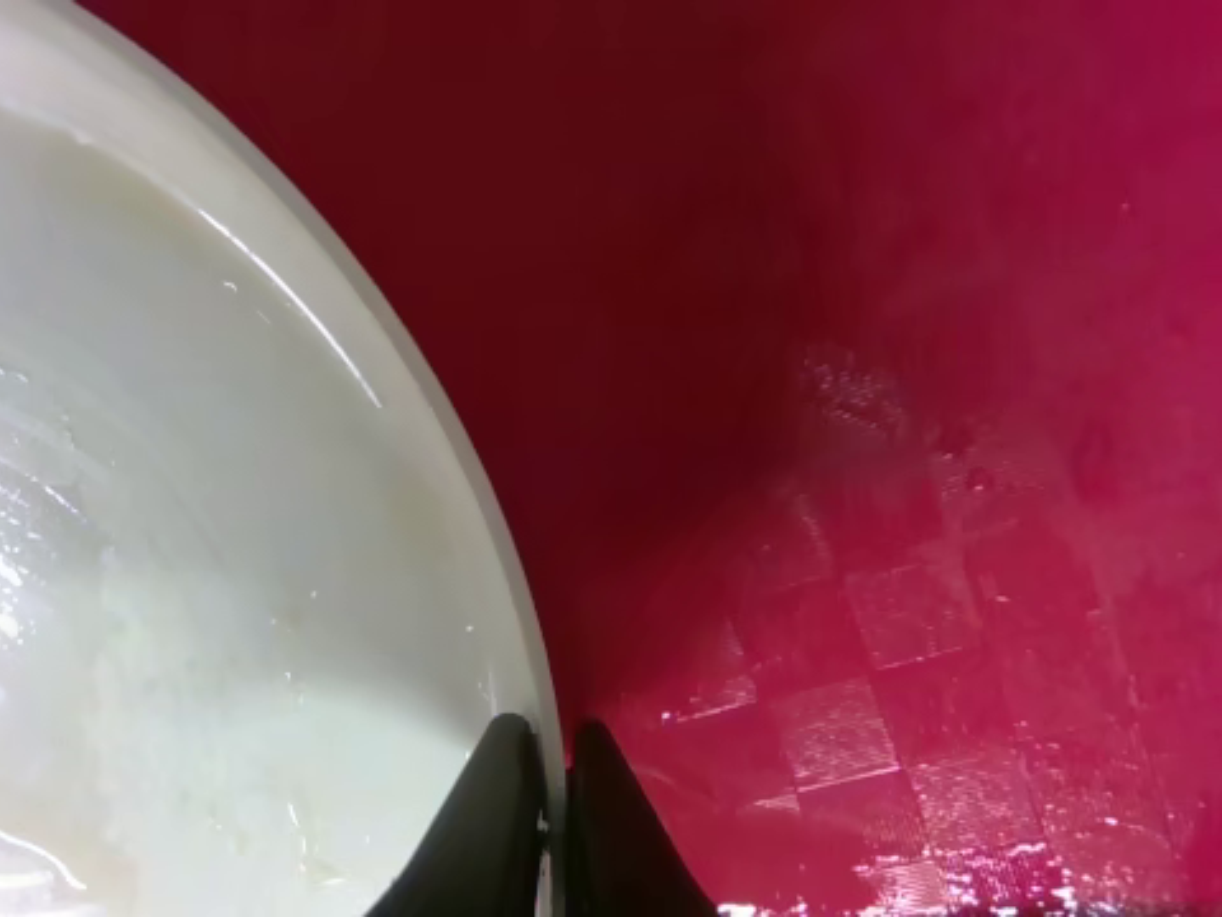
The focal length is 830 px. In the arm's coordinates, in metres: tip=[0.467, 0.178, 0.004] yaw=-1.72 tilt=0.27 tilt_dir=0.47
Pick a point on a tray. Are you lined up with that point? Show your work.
Tray: at (1014, 383)
Spot straight below the gripper: (555, 727)
Error right in the picture ≈ 0.047 m
Error up in the picture ≈ 0.043 m
Picture right, in the arm's axes = (cos(yaw), sin(yaw)) = (cos(-1.72), sin(-1.72)) = (-0.149, -0.989)
Picture up, in the arm's axes = (-sin(yaw), cos(yaw)) = (0.989, -0.149)
Move = error right × picture right + error up × picture up = 0.047 × (-0.149, -0.989) + 0.043 × (0.989, -0.149) = (0.036, -0.053) m
Target = tip + move = (0.467, 0.178) + (0.036, -0.053) = (0.503, 0.125) m
Length of the move = √(0.036² + (-0.053)²) = 0.064 m
Lined up (within 0.02 m)? 0.064 ≥ 0.02, so no
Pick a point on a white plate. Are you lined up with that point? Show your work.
White plate: at (49, 513)
Spot straight below the gripper: (555, 727)
Error right in the picture ≈ -0.067 m
Error up in the picture ≈ 0.024 m
Picture right, in the arm's axes = (cos(yaw), sin(yaw)) = (cos(-1.72), sin(-1.72)) = (-0.149, -0.989)
Picture up, in the arm's axes = (-sin(yaw), cos(yaw)) = (0.989, -0.149)
Move = error right × picture right + error up × picture up = -0.067 × (-0.149, -0.989) + 0.024 × (0.989, -0.149) = (0.034, 0.063) m
Target = tip + move = (0.467, 0.178) + (0.034, 0.063) = (0.501, 0.241) m
Length of the move = √(0.034² + 0.063²) = 0.072 m
Lined up (within 0.02 m)? 0.072 ≥ 0.02, so no
